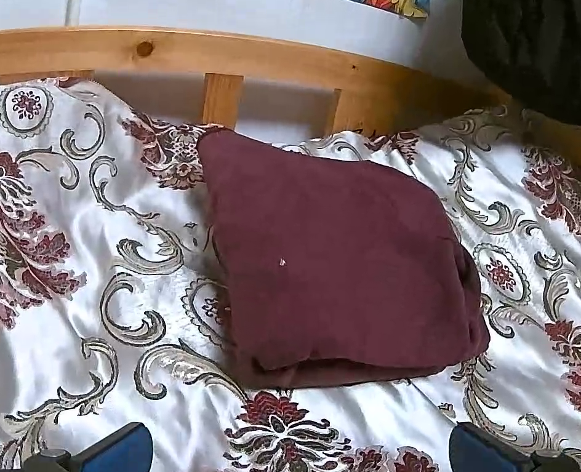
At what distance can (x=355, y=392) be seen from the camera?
320 millimetres

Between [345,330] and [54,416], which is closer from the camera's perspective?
[54,416]

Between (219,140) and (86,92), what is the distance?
0.189m

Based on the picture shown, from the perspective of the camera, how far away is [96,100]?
0.504 meters

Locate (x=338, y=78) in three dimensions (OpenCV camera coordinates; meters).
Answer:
(0.068, -0.232, 0.650)

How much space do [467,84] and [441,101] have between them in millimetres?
69

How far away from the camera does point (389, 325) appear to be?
14.06 inches

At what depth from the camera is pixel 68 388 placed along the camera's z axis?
26.1 cm

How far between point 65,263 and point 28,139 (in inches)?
6.41

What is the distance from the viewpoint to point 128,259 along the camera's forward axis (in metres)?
0.378

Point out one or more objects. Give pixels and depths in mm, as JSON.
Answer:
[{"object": "wooden bed rail", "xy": [147, 51], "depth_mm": 532}, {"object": "maroon garment", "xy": [338, 260], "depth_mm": 407}]

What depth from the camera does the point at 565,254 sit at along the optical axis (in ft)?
1.668

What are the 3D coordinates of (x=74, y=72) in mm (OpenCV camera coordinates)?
(-263, -211, 505)

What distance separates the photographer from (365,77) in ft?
2.177

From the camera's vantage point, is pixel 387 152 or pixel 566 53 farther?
pixel 387 152

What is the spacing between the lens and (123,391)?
272 mm

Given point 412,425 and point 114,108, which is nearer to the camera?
point 412,425

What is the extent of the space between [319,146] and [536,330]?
371 millimetres
